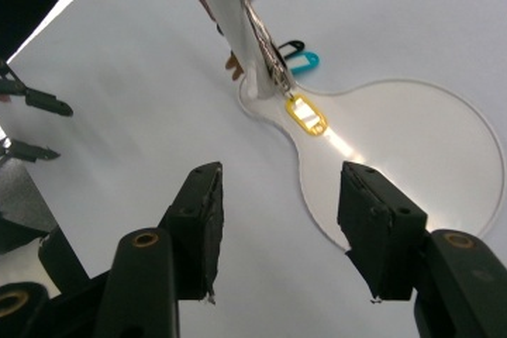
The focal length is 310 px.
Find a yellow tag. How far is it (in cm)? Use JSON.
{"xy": [303, 110], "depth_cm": 30.6}
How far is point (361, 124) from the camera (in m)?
0.290
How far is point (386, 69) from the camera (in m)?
0.299
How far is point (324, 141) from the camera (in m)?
0.293
